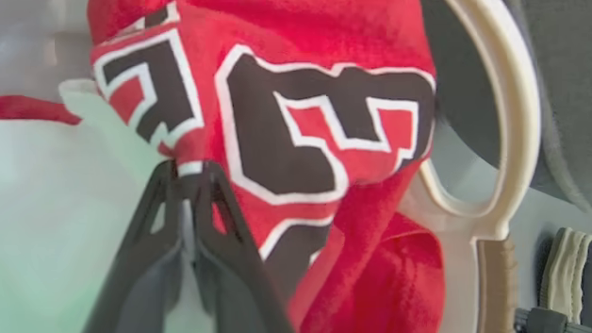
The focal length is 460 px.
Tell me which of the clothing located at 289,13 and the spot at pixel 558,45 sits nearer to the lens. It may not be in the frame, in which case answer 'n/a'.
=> clothing located at 289,13
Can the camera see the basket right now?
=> Yes
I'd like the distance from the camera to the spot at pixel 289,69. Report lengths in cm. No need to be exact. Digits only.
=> 12
